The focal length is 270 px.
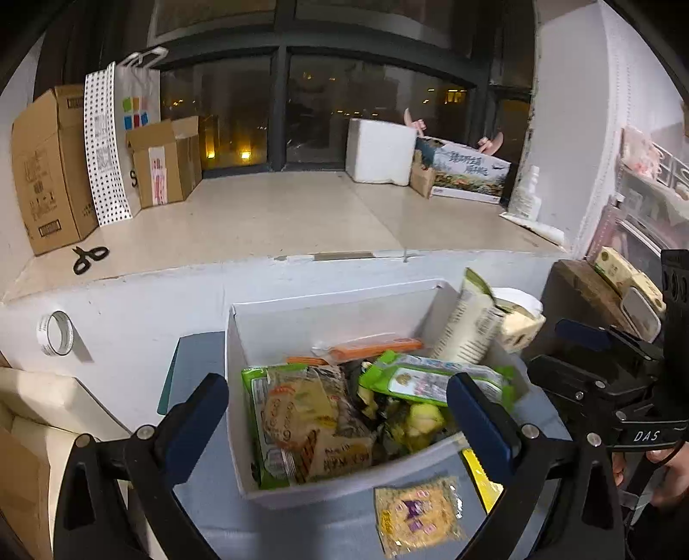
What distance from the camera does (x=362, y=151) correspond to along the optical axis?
0.614m

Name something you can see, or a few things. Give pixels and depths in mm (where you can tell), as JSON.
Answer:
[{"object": "foam box", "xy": [378, 151], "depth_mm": 618}, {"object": "orange packet", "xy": [369, 347], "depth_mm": 326}, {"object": "yellow cake packet", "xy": [310, 427], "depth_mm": 221}, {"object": "tape roll", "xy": [53, 334]}, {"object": "white box", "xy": [241, 344]}, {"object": "green packet", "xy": [430, 381], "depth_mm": 232}]

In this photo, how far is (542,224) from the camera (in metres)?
0.550

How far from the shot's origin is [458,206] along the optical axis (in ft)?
2.046

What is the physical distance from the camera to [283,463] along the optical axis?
0.683ft

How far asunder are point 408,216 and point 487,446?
498 millimetres

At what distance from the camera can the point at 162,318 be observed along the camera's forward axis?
1.165ft

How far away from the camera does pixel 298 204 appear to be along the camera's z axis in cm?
51.4

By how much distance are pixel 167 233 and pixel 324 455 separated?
43.8 centimetres

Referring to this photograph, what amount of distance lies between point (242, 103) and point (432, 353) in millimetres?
822

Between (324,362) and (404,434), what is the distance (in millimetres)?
130

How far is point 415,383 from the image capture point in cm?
23.1

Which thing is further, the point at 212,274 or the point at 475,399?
the point at 212,274

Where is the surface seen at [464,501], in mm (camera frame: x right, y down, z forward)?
(146, 238, 216)

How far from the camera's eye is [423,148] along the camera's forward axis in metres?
0.607

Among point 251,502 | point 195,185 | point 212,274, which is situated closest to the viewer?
point 251,502

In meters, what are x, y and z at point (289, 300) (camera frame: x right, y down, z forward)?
(-0.057, 0.002, 0.298)
